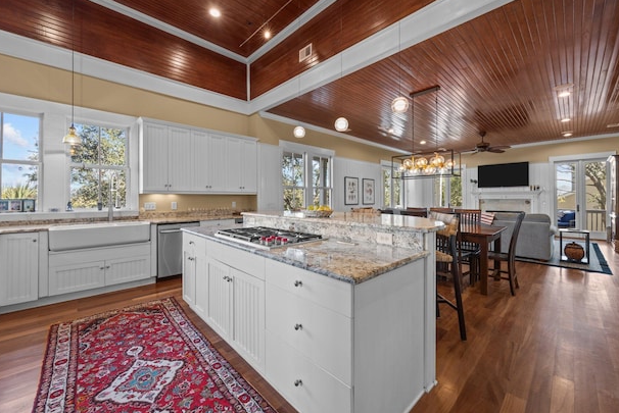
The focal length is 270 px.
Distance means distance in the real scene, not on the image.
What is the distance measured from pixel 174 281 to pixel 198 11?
3.88 meters

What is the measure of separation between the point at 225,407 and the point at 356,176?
6784 millimetres

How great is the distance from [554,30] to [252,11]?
3603mm

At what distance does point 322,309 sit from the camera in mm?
1317

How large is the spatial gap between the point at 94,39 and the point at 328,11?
3269 millimetres

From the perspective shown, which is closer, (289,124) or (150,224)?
(150,224)

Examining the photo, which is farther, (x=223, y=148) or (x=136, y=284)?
(x=223, y=148)

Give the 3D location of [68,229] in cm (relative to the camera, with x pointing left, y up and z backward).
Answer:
(277, -27, -314)

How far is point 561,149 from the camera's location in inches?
318

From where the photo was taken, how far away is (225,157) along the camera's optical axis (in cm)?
492

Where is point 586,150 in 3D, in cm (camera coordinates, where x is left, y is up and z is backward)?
(-792, 160, -767)

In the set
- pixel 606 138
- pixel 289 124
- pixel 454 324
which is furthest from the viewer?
pixel 606 138

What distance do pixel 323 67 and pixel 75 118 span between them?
11.5 ft

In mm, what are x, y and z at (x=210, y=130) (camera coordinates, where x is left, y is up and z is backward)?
(1707, 1330, -4718)

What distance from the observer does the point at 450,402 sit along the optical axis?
162 centimetres

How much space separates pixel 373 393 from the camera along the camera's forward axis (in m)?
1.30

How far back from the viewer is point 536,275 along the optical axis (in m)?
4.09

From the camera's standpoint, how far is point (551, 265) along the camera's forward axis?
4.63 m

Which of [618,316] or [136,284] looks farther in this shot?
[136,284]

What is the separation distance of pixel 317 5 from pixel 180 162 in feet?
10.0

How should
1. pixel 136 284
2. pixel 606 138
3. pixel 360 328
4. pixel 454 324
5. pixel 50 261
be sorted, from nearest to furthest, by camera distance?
pixel 360 328
pixel 454 324
pixel 50 261
pixel 136 284
pixel 606 138

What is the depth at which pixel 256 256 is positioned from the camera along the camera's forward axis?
1.79 m

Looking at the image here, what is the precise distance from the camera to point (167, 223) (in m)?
3.97
